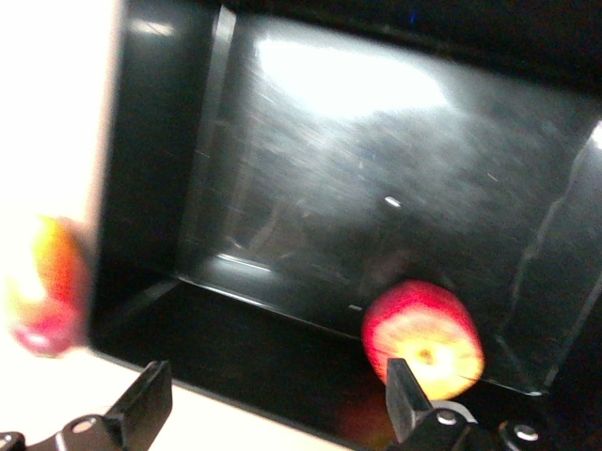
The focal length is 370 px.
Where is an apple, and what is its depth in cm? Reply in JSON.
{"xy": [47, 279], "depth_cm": 28.9}
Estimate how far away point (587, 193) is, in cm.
23.6
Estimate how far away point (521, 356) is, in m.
0.271
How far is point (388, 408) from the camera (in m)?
0.144
